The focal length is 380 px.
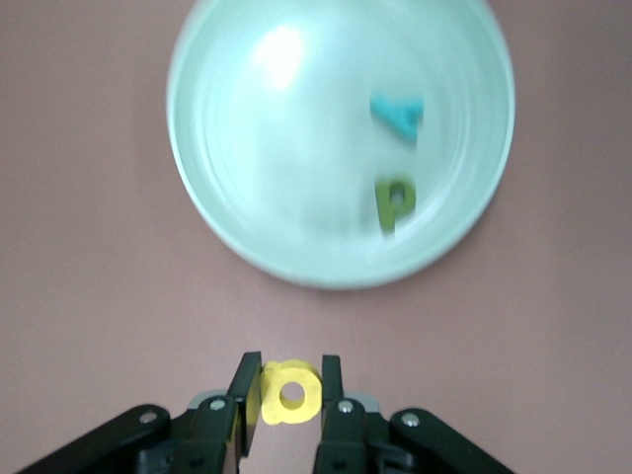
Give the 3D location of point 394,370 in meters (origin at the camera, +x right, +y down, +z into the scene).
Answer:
(0.051, 0.089, 0.255)

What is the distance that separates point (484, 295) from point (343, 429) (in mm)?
177

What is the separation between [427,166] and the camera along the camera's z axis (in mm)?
240

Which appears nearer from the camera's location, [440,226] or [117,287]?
[440,226]

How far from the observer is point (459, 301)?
251 millimetres

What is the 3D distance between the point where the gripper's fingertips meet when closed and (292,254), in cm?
8.8

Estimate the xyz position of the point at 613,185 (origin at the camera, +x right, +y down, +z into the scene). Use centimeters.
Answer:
(18.9, -3.4, 24.2)

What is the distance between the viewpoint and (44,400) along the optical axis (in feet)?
0.87

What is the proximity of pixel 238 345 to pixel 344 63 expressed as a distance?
19.5cm

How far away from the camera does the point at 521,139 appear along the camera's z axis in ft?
0.79

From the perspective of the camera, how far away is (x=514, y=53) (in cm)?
23.7

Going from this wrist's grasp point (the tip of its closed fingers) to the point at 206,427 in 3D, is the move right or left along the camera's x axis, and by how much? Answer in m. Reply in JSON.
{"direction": "left", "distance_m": 0.021}

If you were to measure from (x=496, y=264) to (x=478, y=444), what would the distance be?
0.12 metres

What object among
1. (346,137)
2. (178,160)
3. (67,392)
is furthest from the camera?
(67,392)

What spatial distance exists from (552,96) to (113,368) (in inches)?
13.43

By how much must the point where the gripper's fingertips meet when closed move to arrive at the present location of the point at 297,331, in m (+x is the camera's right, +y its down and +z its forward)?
(-0.003, 0.002, 0.092)

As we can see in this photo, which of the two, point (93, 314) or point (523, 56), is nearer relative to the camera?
point (523, 56)

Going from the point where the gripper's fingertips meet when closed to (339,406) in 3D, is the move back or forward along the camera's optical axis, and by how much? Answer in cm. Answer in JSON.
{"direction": "back", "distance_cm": 4.7}

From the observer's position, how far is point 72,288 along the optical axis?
25.8cm

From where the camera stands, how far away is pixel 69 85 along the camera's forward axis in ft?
0.81

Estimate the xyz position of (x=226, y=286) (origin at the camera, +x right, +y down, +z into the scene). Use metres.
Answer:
(-0.061, 0.032, 0.255)

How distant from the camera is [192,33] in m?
0.22

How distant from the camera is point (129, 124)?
0.25m

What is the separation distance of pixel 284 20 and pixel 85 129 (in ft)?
0.48

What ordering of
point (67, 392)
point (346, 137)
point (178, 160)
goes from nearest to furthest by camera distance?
point (178, 160), point (346, 137), point (67, 392)

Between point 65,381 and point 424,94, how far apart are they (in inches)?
12.13
